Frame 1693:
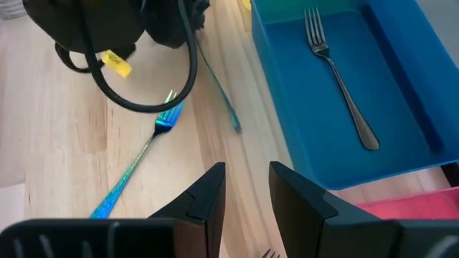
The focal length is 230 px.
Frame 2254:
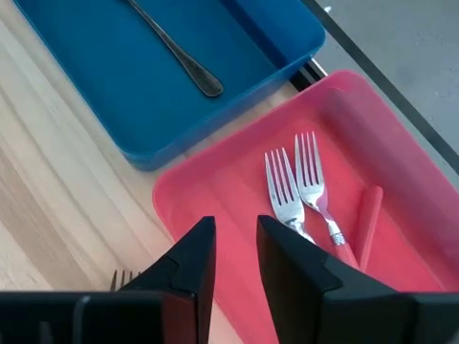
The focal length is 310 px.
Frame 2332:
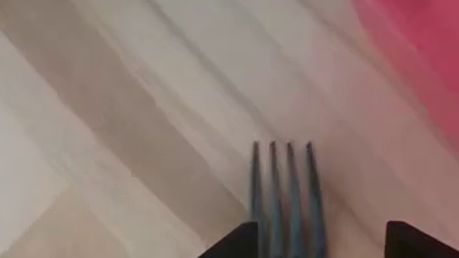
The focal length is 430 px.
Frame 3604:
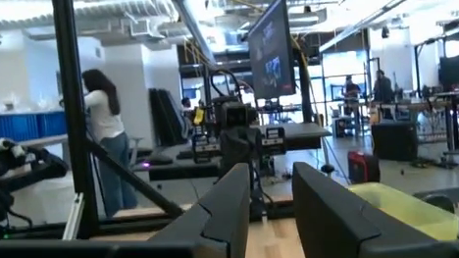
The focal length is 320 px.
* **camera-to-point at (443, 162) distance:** 390 cm
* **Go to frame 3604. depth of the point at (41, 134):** 242 cm
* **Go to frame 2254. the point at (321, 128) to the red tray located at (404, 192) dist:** 9 cm
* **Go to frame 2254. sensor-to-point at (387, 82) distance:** 146 cm
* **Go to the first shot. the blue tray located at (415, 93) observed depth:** 28 cm
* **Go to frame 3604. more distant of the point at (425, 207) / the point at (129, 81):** The point at (129, 81)
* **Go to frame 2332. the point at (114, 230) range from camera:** 16 cm
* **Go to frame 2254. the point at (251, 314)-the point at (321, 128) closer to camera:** The point at (251, 314)
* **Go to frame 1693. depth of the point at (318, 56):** 32 cm
